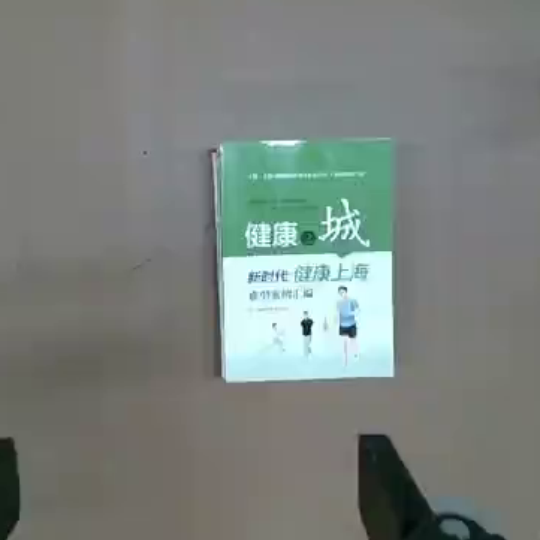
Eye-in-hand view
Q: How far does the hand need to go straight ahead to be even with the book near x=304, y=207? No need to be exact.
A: About 17 inches.
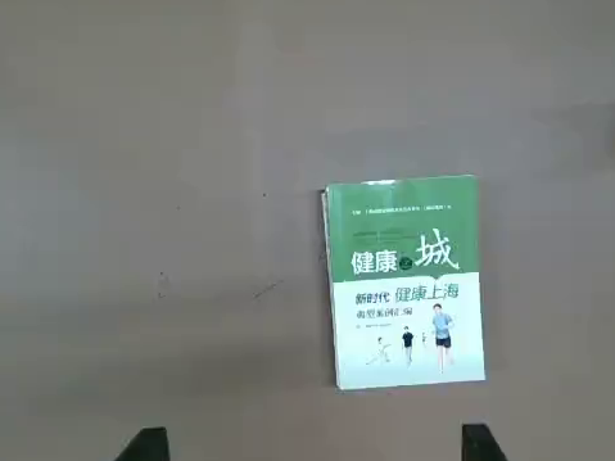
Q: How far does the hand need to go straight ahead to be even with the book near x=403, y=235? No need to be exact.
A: About 17 inches.
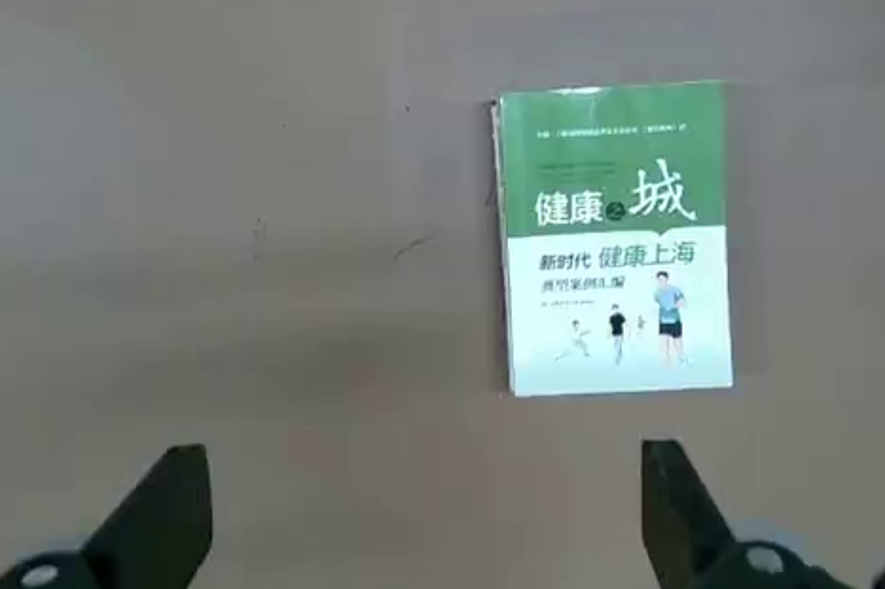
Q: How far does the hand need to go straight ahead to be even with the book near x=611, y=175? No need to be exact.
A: About 16 inches.
